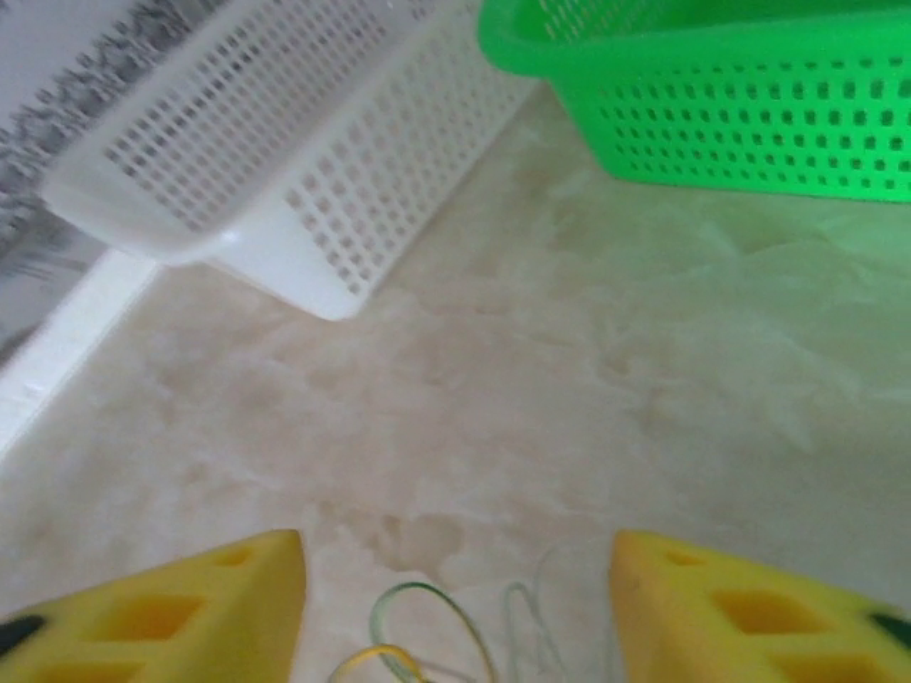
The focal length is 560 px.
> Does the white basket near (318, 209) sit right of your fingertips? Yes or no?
No
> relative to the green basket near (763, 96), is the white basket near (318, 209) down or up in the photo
Down
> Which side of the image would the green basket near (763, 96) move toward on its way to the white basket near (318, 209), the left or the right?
Left
